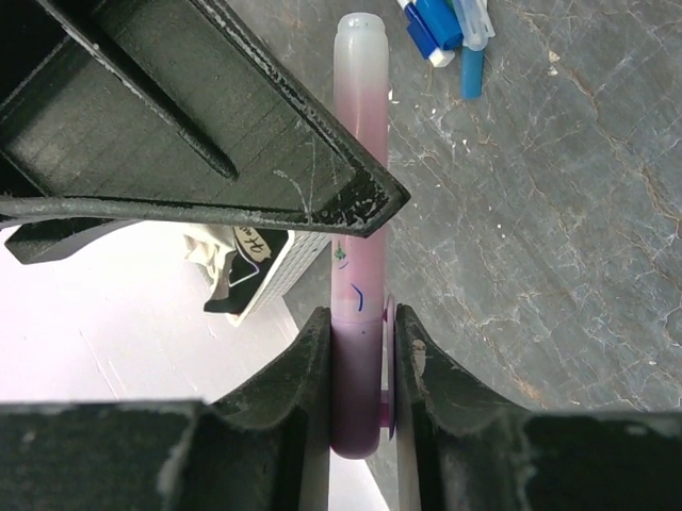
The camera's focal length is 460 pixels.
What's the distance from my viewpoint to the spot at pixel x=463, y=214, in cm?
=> 32.6 centimetres.
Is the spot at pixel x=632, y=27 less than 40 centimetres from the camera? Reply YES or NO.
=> YES.
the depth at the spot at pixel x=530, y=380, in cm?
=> 33.7 centimetres.
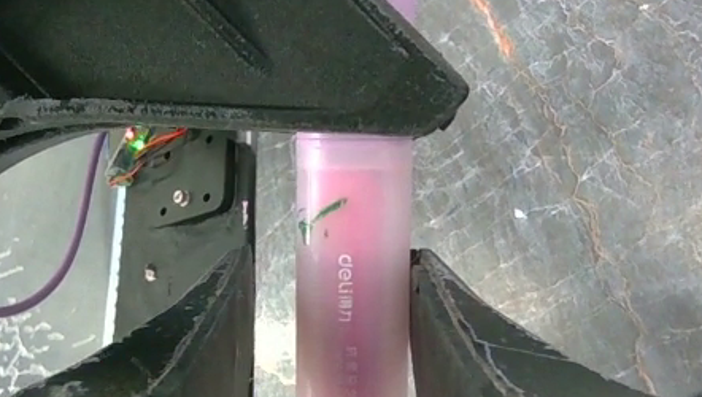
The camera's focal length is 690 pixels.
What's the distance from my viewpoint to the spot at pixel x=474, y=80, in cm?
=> 34.6 centimetres.
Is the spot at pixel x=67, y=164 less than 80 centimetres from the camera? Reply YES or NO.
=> YES.
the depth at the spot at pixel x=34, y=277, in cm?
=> 52.6 centimetres.
